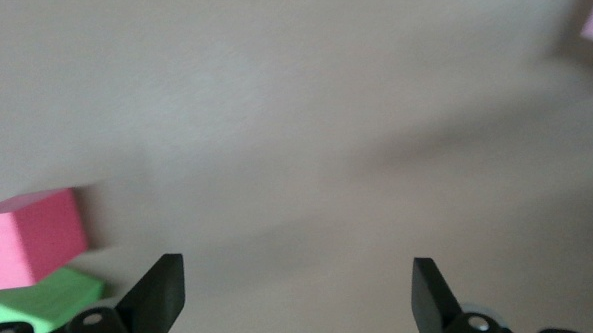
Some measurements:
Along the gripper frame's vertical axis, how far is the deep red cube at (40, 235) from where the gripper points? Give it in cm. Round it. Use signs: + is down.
4

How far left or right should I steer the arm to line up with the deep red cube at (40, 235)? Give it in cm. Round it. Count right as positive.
-22

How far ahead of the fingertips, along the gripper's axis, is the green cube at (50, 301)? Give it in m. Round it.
0.15

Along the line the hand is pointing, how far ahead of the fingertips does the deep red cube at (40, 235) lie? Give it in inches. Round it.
6

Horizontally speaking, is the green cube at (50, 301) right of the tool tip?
No

